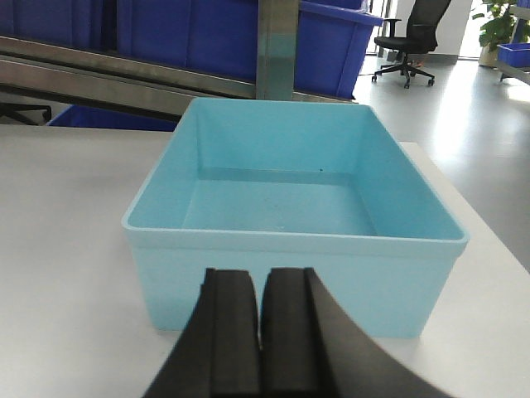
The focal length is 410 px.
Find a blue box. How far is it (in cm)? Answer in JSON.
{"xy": [372, 281], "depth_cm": 30.5}
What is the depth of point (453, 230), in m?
0.295
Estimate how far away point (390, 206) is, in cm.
42.6
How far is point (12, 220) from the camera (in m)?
0.455
